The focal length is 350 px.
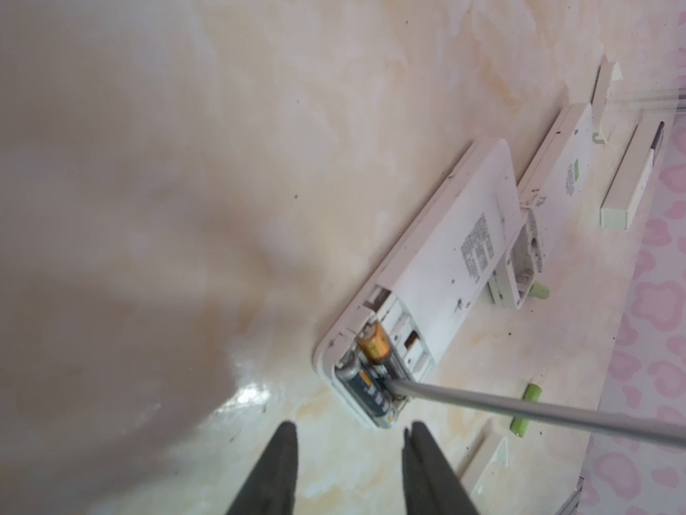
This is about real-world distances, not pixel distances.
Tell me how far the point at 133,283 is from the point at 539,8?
0.235 meters

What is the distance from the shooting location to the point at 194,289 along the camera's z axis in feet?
0.296

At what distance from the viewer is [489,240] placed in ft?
0.533

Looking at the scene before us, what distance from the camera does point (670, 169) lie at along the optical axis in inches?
26.54

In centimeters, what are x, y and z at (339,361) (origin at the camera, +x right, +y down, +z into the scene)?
(-0.1, 3.3, 11.9)

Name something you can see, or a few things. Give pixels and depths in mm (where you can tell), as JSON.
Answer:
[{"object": "screwdriver", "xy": [565, 418]}, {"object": "open remote", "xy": [447, 256], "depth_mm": 140}, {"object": "dark battery", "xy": [364, 389], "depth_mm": 128}, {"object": "tabletop", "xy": [189, 149], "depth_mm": 83}]

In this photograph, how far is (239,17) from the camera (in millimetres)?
84

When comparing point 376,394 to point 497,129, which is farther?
point 497,129

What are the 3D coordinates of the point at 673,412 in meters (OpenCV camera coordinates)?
(0.599, 0.261, 0.621)

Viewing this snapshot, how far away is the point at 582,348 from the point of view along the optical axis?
0.440 m

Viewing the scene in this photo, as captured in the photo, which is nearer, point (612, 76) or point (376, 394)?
point (376, 394)

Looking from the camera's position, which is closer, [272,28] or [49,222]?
[49,222]

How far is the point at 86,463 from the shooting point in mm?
82

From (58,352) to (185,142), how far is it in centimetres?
5.0

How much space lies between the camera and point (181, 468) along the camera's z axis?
3.87 inches

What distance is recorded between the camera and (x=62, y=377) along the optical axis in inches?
2.97

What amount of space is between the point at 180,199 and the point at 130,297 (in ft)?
0.078

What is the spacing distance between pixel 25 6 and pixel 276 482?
0.095m
